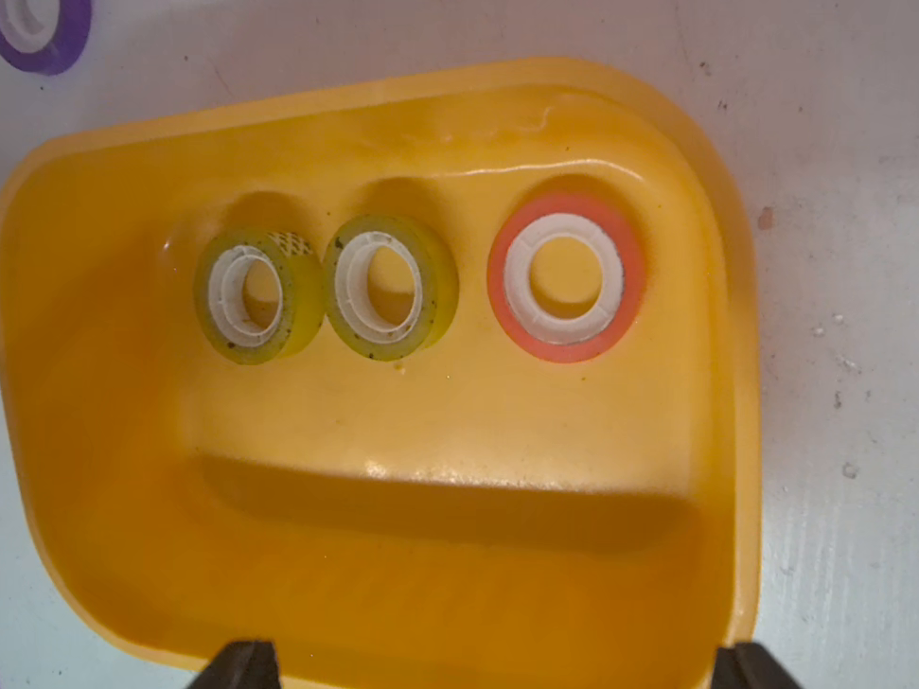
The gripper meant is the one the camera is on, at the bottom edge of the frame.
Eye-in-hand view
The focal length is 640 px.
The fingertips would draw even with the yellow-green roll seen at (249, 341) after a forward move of 6.0 in.
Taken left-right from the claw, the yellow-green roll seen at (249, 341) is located 4.0 in left.
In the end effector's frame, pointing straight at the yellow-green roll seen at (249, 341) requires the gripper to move down.
